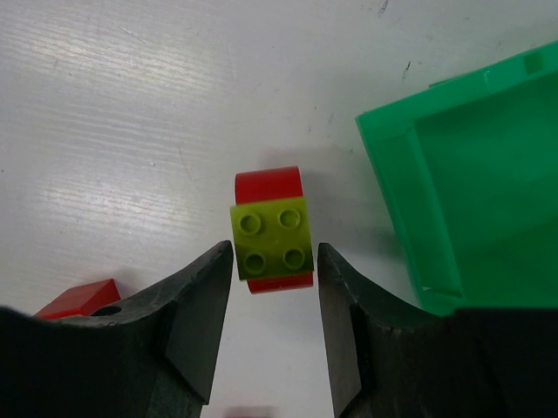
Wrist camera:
[request] Tell the distance of the fingers tips to the yellow-green brick.
[reply] 0.4 inches
